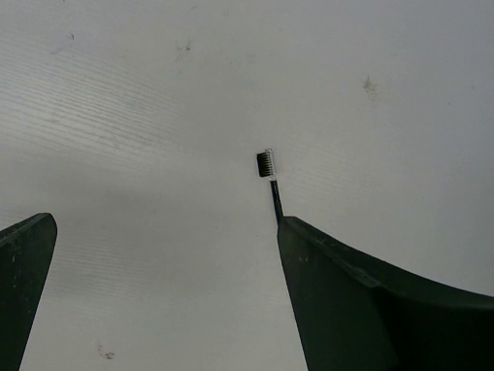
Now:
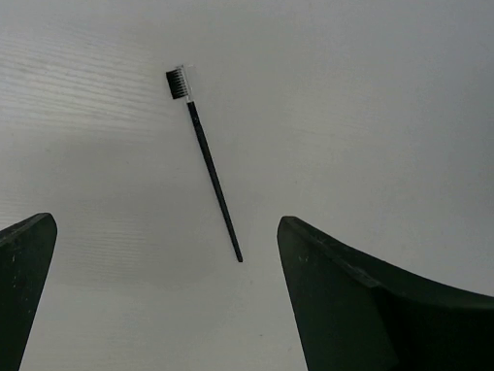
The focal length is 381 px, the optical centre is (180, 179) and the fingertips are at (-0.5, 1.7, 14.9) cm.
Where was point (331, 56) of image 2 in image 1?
[386, 148]
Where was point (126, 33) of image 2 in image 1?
[229, 120]
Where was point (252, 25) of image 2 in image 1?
[327, 120]
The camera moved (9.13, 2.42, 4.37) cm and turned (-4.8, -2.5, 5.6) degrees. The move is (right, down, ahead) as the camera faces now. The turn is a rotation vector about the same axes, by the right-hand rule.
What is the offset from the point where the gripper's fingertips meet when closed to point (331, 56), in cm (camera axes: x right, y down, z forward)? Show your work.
Match in image 1: (386, 148)
Lens distortion: small
Corrected for the turn = (386, 148) rotated by (4.8, 2.5, -5.6) degrees = (405, 93)
Parallax in x = 405 - 331 = 74 px
Pixels from centre = 405 - 180 = 225 px
Depth = (focal length * move right - pixels from centre * move ahead) / parallax = (381 * 9.13 - 225 * 4.37) / 74 = (3478.53 - 983.25) / 74 = 2495.28 / 74 = 33.7 cm
Right of the camera = (x - centre x) * depth / focal length = (331 - 180) * 33.7 / 381 = 13.4 cm
Down from the camera = (y - centre y) * depth / focal length = (56 - 179) * 33.7 / 381 = -10.9 cm
From the fingertips = (right, down, depth) - fingertips = (13.4, -10.9, 33.7) - (-0.5, 1.7, 14.9) = (13.9, -12.6, 18.8) cm
Between the fingers? no
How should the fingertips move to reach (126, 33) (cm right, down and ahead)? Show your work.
Match in image 1: (229, 120)
Lens distortion: small
Corrected for the turn = (229, 120) rotated by (4.8, 2.5, -5.6) degrees = (239, 81)
Parallax in x = 239 - 126 = 113 px
Pixels from centre = 239 - 180 = 59 px
Depth = (focal length * move right - pixels from centre * move ahead) / parallax = (381 * 9.13 - 59 * 4.37) / 113 = (3478.53 - 257.83) / 113 = 3220.7 / 113 = 28.5 cm
Right of the camera = (x - centre x) * depth / focal length = (126 - 180) * 28.5 / 381 = -4.0 cm
Down from the camera = (y - centre y) * depth / focal length = (33 - 179) * 28.5 / 381 = -10.9 cm
From the fingertips = (right, down, depth) - fingertips = (-4.0, -10.9, 28.5) - (-0.5, 1.7, 14.9) = (-3.5, -12.6, 13.6) cm
Between the fingers? no
